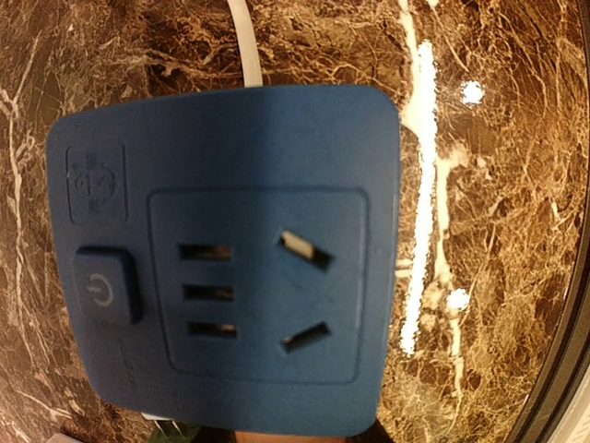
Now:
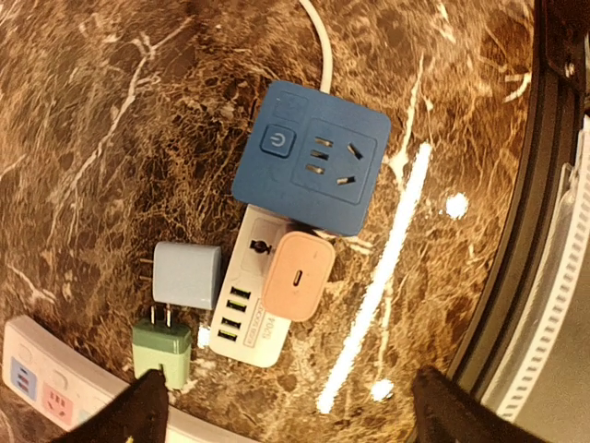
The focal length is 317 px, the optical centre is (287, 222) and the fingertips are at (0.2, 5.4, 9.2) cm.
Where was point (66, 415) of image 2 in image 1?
out of view
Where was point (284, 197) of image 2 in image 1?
[179, 401]
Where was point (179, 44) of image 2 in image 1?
[37, 80]
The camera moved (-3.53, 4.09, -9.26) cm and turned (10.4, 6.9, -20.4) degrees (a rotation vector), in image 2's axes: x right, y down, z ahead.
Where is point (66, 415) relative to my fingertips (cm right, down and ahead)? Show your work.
In image 1: out of view, so can't triangulate
Depth ~ 19.5 cm
Right of the camera ~ -19.4 cm
Down from the camera ~ 16.9 cm
From the fingertips = (right, down, depth) - fingertips = (-19.4, 16.9, 19.5) - (0.2, 5.4, 9.2) = (-19.6, 11.5, 10.3) cm
Between the fingers? no
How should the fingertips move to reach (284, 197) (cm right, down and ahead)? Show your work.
In image 1: (179, 401)
Lens distortion: large, but it has little effect on this depth
Without the rotation = (179, 401) rotated by (-10.4, -6.9, 20.4) degrees = (39, 432)
Parallax in x = 39 - 284 = -245 px
Pixels from centre = 39 - 287 = -248 px
Depth = (focal length * move right - pixels from centre * move ahead) / parallax = (317 * (-3.53) - (-248) * (-9.26)) / (-245) = (-1119.01 - 2296.48) / (-245) = -3415.49 / (-245) = 13.9 cm
Right of the camera = (x - centre x) * depth / focal length = (284 - 287) * 13.9 / 317 = -0.1 cm
Down from the camera = (y - centre y) * depth / focal length = (197 - 222) * 13.9 / 317 = -1.1 cm
From the fingertips = (right, down, depth) - fingertips = (-0.1, -1.1, 13.9) - (0.2, 5.4, 9.2) = (-0.3, -6.5, 4.7) cm
Between the fingers? no
